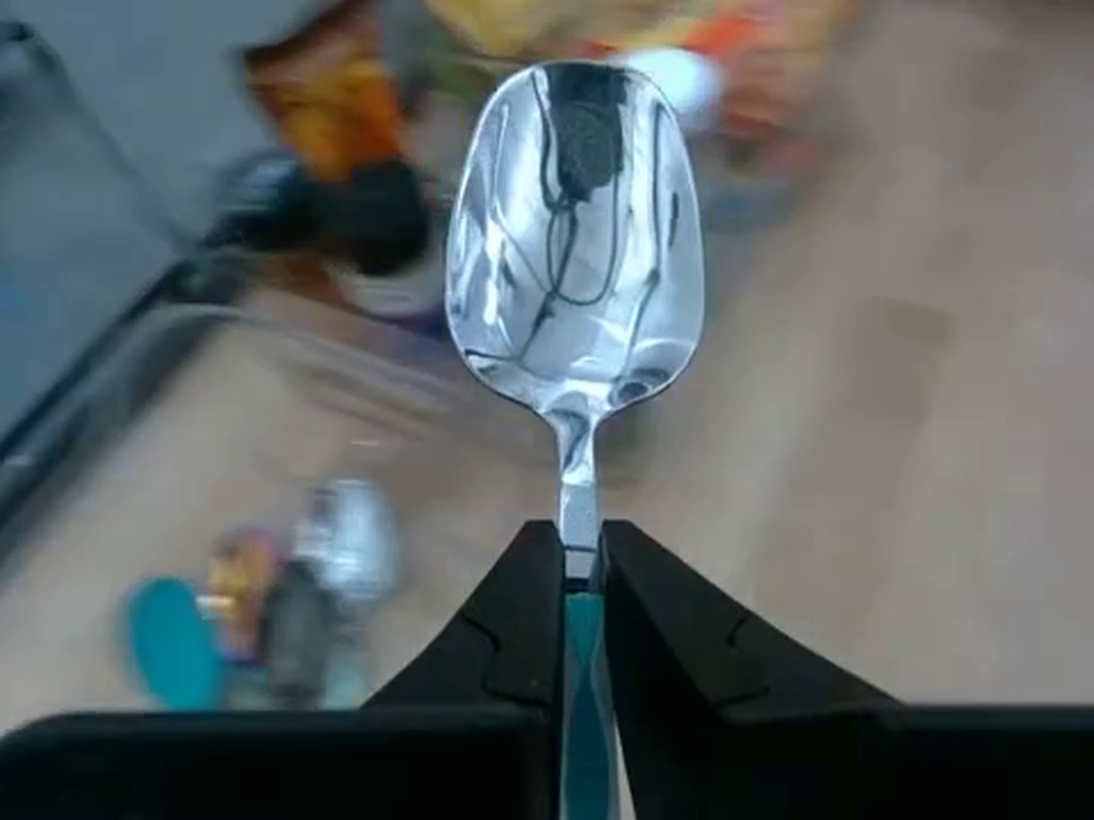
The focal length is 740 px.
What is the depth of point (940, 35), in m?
0.459
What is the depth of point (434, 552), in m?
0.315
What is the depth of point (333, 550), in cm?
30.1
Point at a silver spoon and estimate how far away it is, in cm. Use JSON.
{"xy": [575, 253], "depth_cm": 11.5}
